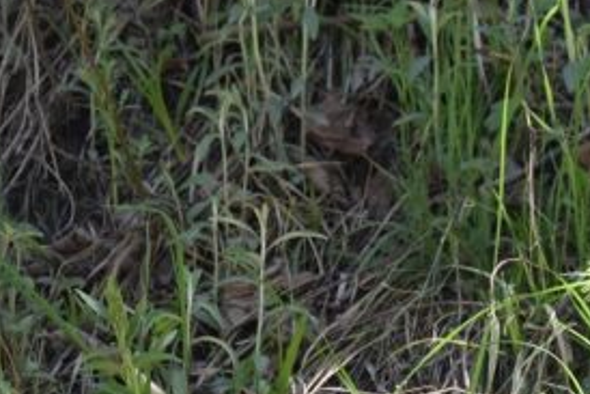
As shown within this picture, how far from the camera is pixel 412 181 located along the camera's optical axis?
3.38 m

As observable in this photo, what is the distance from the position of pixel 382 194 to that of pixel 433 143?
13cm

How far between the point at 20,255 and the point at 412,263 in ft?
2.18

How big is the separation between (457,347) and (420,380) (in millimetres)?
82

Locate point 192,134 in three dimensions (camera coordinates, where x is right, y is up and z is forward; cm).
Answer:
(-19, 11, 360)

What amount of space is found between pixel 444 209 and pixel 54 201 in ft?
2.35

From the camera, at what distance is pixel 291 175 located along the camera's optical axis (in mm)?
3490

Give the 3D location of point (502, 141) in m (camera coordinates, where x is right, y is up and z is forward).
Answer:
(0.34, 0.09, 3.19)

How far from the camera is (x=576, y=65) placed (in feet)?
11.2

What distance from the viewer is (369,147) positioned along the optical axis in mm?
3515

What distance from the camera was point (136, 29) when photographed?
3.70 m

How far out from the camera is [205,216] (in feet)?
11.3

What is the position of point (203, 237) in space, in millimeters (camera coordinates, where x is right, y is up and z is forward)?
(-156, -70, 3371)

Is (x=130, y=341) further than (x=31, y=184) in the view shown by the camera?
No

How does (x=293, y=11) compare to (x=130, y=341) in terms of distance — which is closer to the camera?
(x=130, y=341)

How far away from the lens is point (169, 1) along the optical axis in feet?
12.2

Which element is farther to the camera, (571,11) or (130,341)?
(571,11)

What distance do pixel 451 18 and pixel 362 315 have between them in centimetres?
57

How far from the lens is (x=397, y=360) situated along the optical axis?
3.24 meters

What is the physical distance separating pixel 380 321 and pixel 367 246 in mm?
175

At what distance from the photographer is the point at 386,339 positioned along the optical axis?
3.26 m
